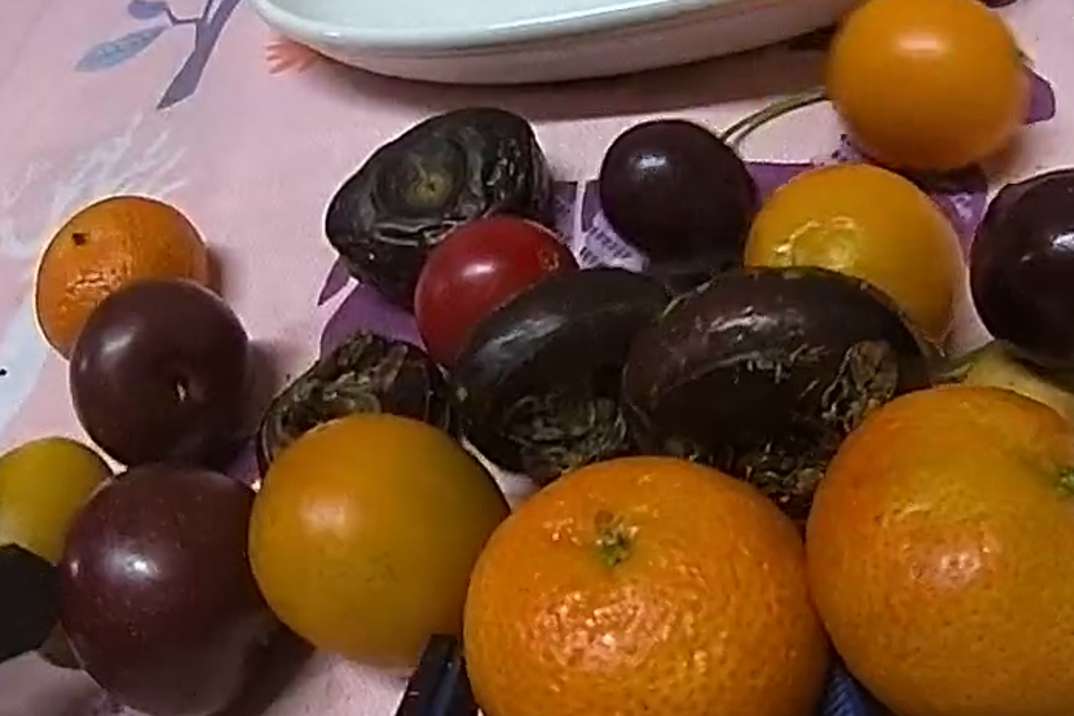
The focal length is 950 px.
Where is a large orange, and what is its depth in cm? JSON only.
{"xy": [644, 633], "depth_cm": 10.0}
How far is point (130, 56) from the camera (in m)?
0.321
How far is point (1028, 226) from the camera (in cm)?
11.1
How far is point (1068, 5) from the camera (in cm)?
20.1
